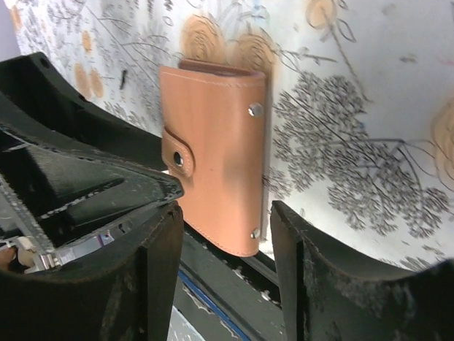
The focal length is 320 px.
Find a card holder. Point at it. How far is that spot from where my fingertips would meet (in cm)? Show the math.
Where the fingertips would meet: pixel (226, 208), depth ≈ 14.9 cm
Card holder: pixel (213, 94), depth ≈ 15.4 cm
Ahead = object depth − fingertip depth = 15.4 − 14.9 = 0.5 cm
Right of the fingertips ≈ -0.7 cm
Down from the fingertips ≈ -5.5 cm
Total distance = √(ahead² + right² + down²) = √(0.5² + (-0.7)² + (-5.5)²) = 5.6 cm
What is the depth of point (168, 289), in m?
0.113
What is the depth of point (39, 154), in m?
0.165
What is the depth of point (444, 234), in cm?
11.7
